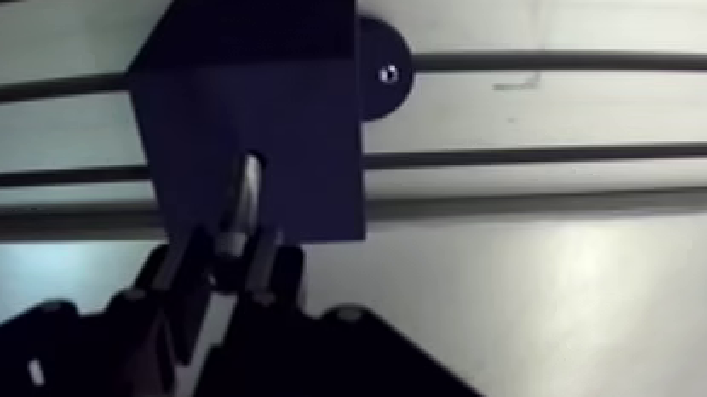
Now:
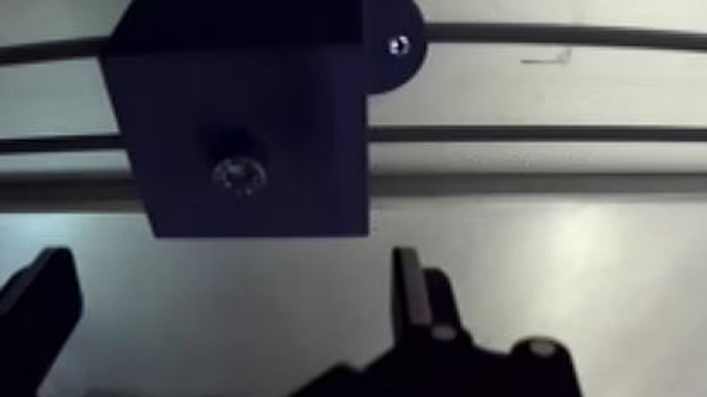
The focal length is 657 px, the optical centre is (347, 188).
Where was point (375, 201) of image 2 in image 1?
[369, 226]
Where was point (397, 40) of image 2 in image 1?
[387, 70]
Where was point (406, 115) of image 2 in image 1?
[394, 141]
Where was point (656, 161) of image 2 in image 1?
[630, 178]
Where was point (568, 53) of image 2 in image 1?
[537, 78]
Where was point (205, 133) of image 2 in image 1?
[214, 143]
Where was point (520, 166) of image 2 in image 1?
[502, 188]
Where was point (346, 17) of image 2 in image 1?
[335, 39]
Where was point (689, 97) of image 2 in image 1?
[655, 115]
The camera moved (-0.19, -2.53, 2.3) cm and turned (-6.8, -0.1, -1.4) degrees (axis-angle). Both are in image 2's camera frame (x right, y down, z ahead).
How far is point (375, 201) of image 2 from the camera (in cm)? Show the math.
Match in image 1: (369, 226)
Lens distortion: small
Without the rotation = (369, 226) rotated by (6.8, 0.1, 1.4) degrees = (370, 148)
Disparity in y = 148 - 201 = -53 px
Pixels from centre = 148 - 188 = -40 px
Depth = (focal length * move down - pixels from centre * move ahead) / disparity = (657 * (-2.53) - (-40) * 2.3) / (-53) = (-1662.21 - (-92)) / (-53) = -1570.21 / (-53) = 29.6 cm
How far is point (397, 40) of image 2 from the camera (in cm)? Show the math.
Match in image 1: (387, 70)
Lens distortion: small
Without the rotation = (387, 70) rotated by (6.8, 0.1, 1.4) degrees = (393, -12)
Disparity in y = -12 - 40 = -52 px
Pixels from centre = -12 - 188 = -200 px
Depth = (focal length * move down - pixels from centre * move ahead) / disparity = (657 * (-2.53) - (-200) * 2.3) / (-52) = (-1662.21 - (-460)) / (-52) = -1202.21 / (-52) = 23.1 cm
